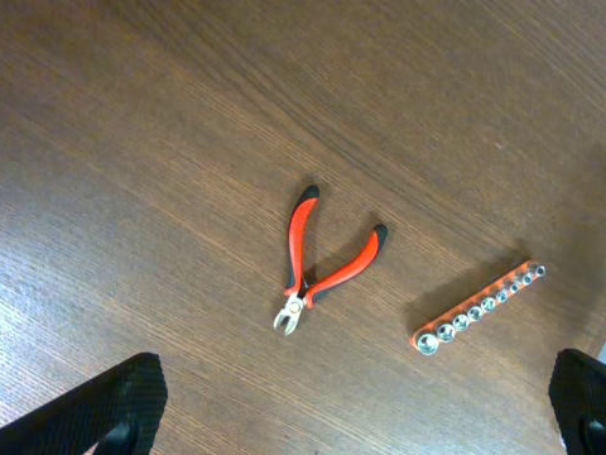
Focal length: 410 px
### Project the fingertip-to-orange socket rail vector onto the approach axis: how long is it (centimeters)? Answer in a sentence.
The approach depth from the fingertips to the orange socket rail is about 21.7 cm.

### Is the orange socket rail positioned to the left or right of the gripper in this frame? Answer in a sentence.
In the photo, the orange socket rail is found to the right of the gripper.

